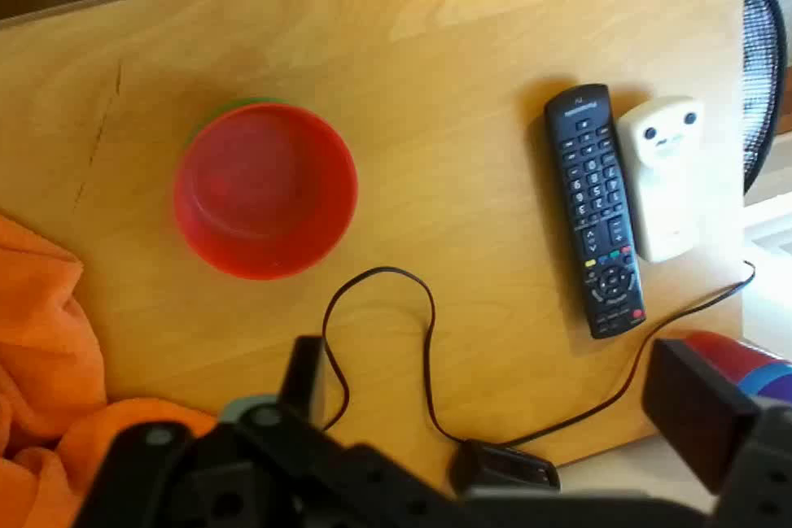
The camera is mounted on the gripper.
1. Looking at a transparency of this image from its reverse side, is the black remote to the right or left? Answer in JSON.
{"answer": "left"}
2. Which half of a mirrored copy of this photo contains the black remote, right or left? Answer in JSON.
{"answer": "left"}
